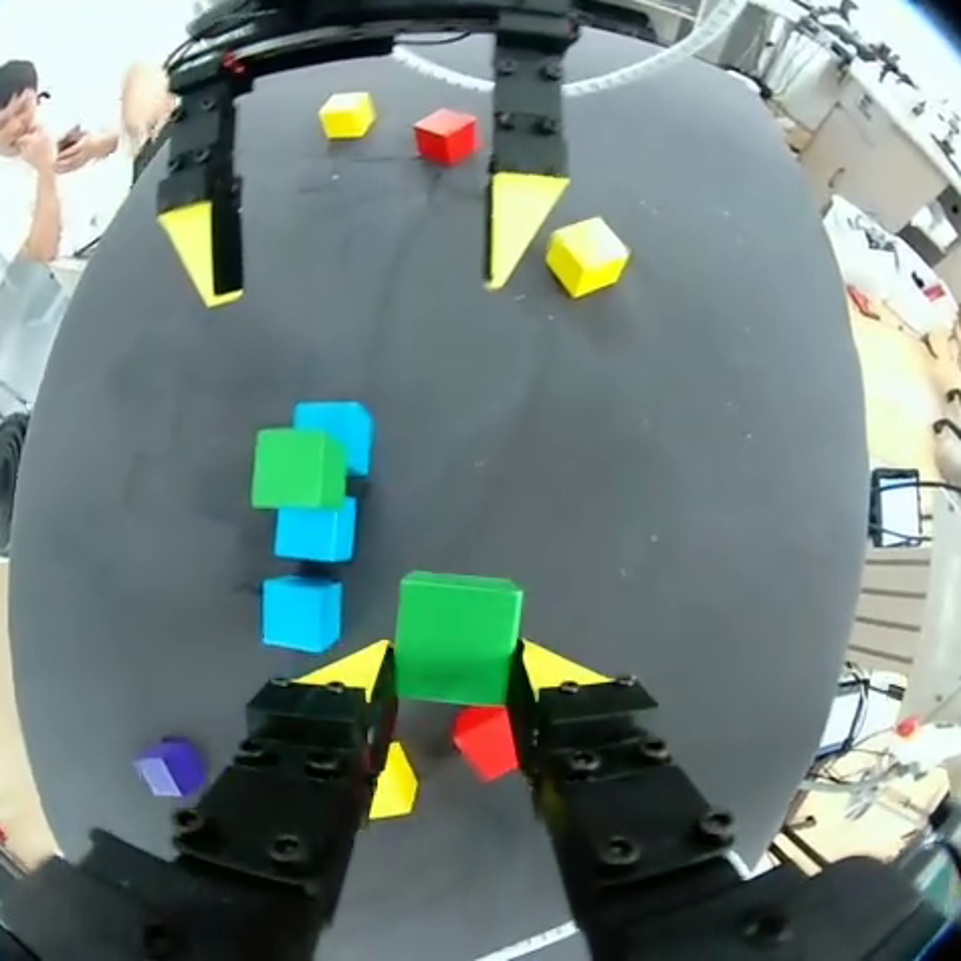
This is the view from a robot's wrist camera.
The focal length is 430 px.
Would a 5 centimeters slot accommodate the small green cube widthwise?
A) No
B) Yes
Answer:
B) Yes
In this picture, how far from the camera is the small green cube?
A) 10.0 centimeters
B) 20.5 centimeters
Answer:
A) 10.0 centimeters
